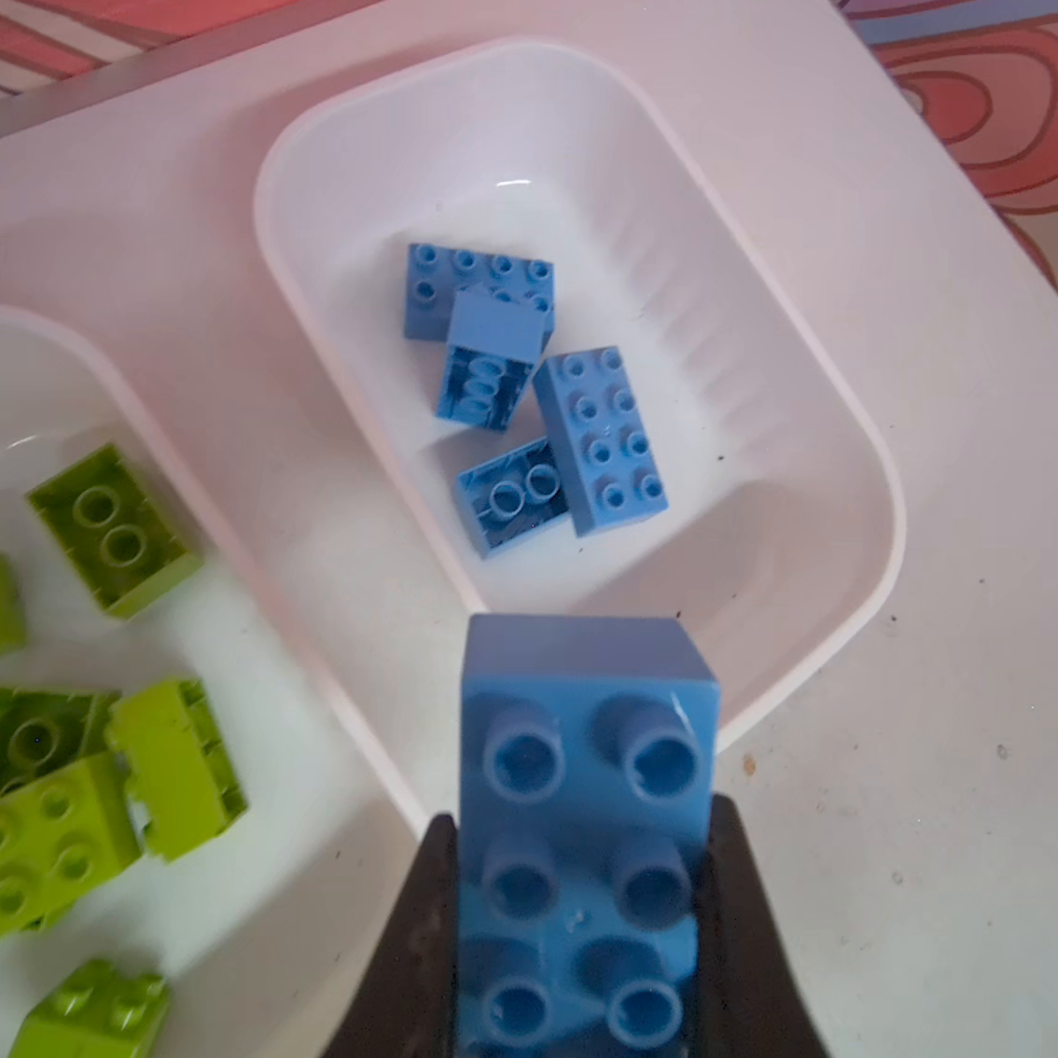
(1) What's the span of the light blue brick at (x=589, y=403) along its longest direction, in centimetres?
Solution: 6.3 cm.
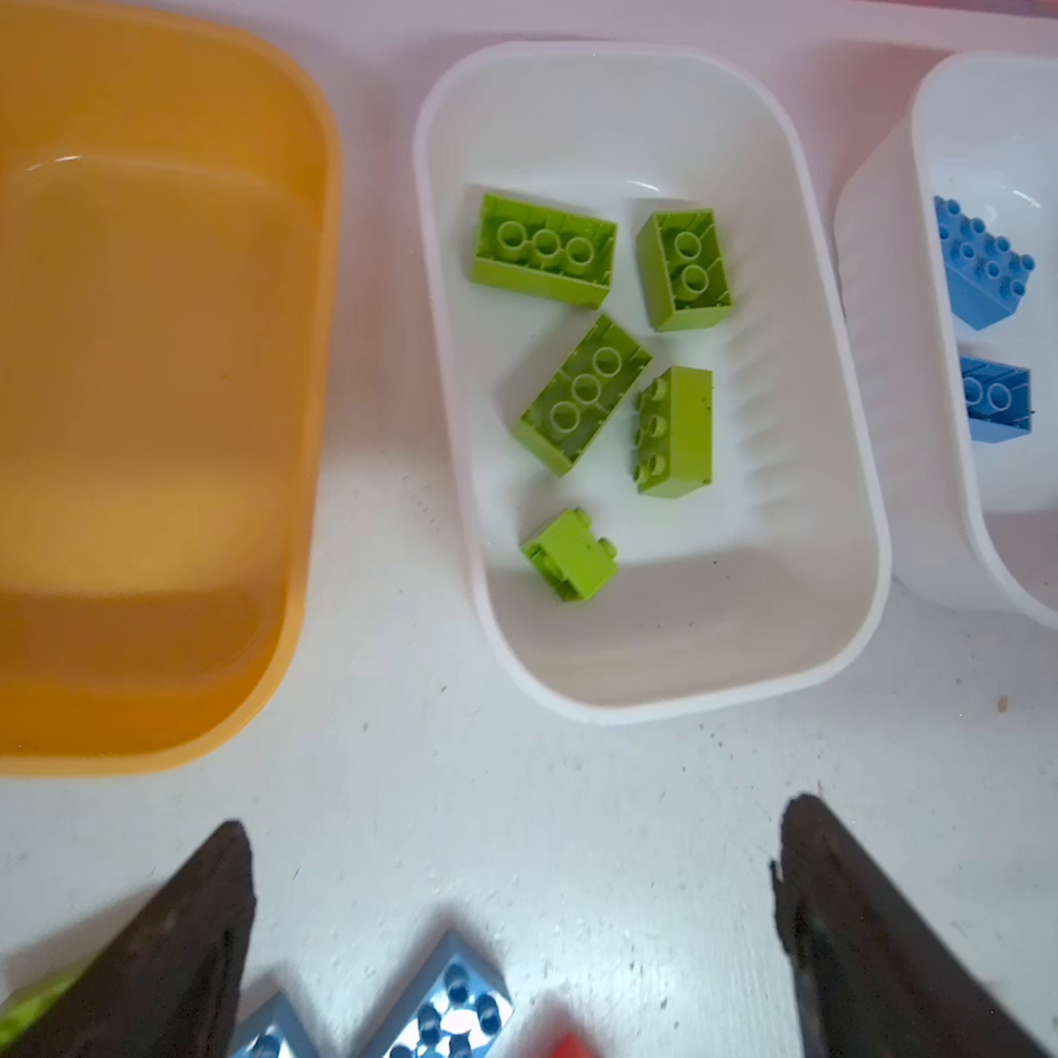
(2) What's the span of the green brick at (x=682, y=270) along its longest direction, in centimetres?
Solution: 5.5 cm.
